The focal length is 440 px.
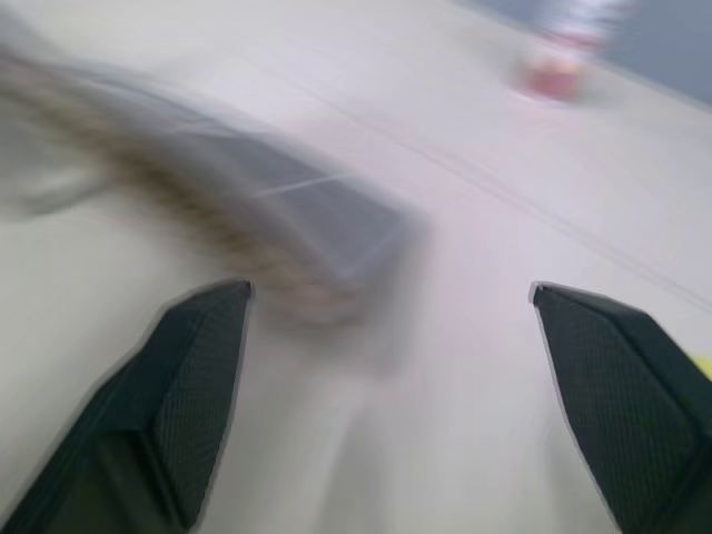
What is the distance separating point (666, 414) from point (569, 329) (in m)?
0.028

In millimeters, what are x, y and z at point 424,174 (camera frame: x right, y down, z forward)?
(54, -68, 320)

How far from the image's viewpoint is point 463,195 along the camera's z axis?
312mm

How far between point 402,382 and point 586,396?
0.109 meters

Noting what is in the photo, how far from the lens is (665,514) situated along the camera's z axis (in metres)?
0.061

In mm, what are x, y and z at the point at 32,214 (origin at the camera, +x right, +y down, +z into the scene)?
(-155, -26, 211)

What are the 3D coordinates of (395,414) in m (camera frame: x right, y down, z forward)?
(0.018, 0.059, 0.175)

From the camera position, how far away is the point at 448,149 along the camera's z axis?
1.176 feet

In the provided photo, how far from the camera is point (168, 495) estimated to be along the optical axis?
6.2 centimetres

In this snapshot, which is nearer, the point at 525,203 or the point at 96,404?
the point at 96,404

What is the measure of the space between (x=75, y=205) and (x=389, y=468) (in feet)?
0.638

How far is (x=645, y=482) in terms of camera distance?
0.064 metres

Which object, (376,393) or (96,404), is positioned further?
(376,393)

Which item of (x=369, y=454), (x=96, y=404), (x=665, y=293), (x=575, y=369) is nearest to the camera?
(x=96, y=404)

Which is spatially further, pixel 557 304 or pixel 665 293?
pixel 665 293

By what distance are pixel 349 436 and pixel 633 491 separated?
4.40 inches

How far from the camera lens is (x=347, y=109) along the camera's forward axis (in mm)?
371

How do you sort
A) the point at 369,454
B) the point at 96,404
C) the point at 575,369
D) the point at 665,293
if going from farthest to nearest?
the point at 665,293 > the point at 369,454 > the point at 575,369 > the point at 96,404

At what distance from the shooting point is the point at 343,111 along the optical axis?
1.200 ft

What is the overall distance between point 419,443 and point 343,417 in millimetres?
31

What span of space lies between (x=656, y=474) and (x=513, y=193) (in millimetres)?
294

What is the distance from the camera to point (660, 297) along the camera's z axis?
27.6 cm

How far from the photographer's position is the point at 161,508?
6.3cm
